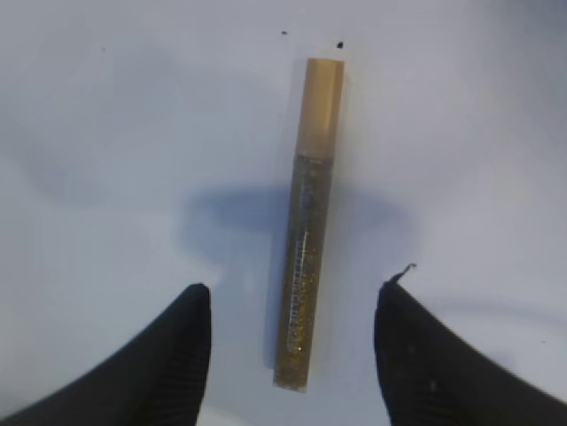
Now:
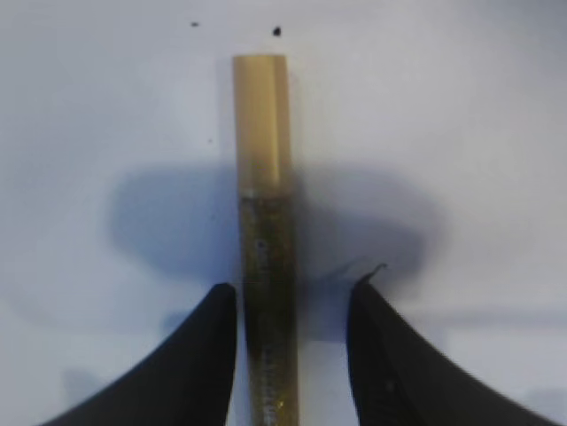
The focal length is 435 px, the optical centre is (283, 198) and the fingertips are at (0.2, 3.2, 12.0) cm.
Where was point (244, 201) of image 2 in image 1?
[300, 158]
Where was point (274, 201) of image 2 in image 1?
[320, 160]
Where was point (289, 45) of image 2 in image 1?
[347, 55]
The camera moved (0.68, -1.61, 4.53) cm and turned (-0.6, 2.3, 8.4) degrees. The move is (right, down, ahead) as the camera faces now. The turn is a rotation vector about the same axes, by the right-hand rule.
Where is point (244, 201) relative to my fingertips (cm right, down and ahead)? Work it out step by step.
Match in image 1: (300, 158)
Lens distortion: small
With the camera's turn undone = (300, 158) rotated by (0.6, -2.3, -8.4) degrees = (276, 153)
Parallax in y = 153 - 201 = -48 px
Pixels from centre = 153 - 198 = -45 px
Depth = (focal length * move down - pixels from centre * move ahead) / parallax = (435 * (-1.61) - (-45) * 4.53) / (-48) = (-700.35 - (-203.85)) / (-48) = -496.5 / (-48) = 10.3 cm
Right of the camera = (x - centre x) * depth / focal length = (244 - 283) * 10.3 / 435 = -0.9 cm
Down from the camera = (y - centre y) * depth / focal length = (201 - 198) * 10.3 / 435 = 0.1 cm
Offset = (right, down, depth) - fingertips = (-0.9, 0.1, 10.3) - (0.2, 3.2, 12.0) = (-1.1, -3.1, -1.7) cm
Would the fingertips close on that exact spot? no
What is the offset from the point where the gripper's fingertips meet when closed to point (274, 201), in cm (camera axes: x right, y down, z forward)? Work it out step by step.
Match in image 1: (320, 160)
Lens distortion: small
With the camera's turn undone = (320, 160) rotated by (0.6, -2.3, -8.4) degrees = (296, 152)
Parallax in y = 152 - 201 = -49 px
Pixels from centre = 152 - 198 = -46 px
Depth = (focal length * move down - pixels from centre * move ahead) / parallax = (435 * (-1.61) - (-46) * 4.53) / (-49) = (-700.35 - (-208.38)) / (-49) = -491.97 / (-49) = 10.0 cm
Right of the camera = (x - centre x) * depth / focal length = (274 - 283) * 10.0 / 435 = -0.2 cm
Down from the camera = (y - centre y) * depth / focal length = (201 - 198) * 10.0 / 435 = 0.1 cm
Offset = (right, down, depth) - fingertips = (-0.2, 0.1, 10.0) - (0.2, 3.2, 12.0) = (-0.4, -3.1, -2.0) cm
Would the fingertips close on that exact spot? no
